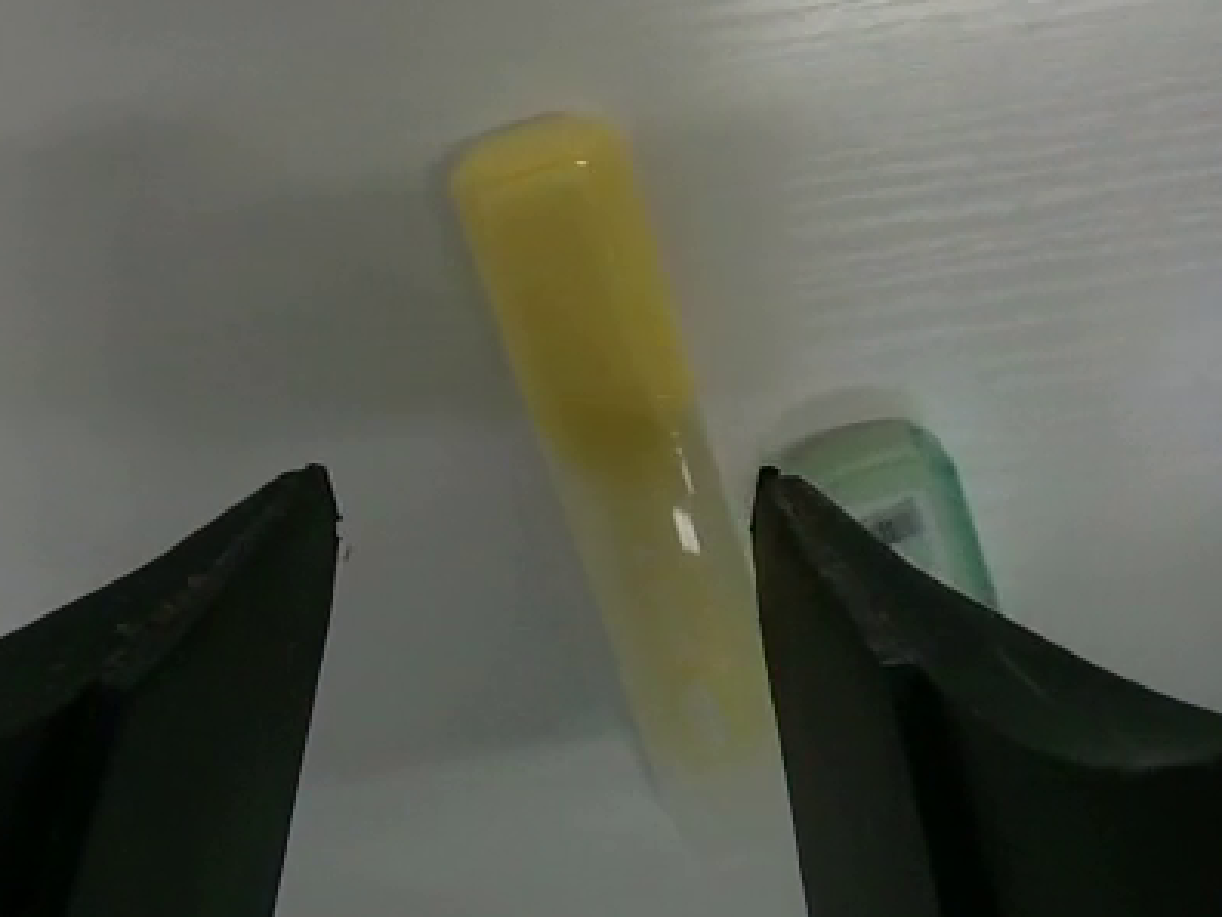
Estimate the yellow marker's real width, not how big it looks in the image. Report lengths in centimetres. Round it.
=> 2 cm.
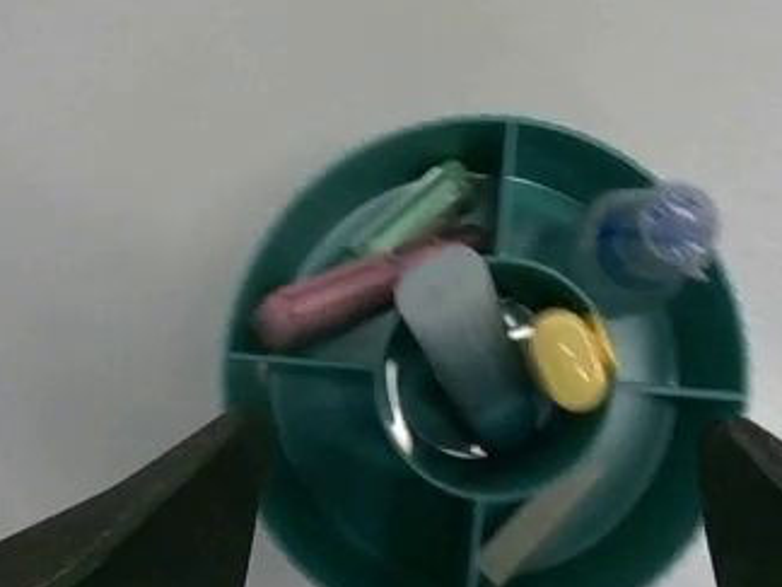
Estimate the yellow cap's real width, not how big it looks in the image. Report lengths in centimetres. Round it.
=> 2 cm.
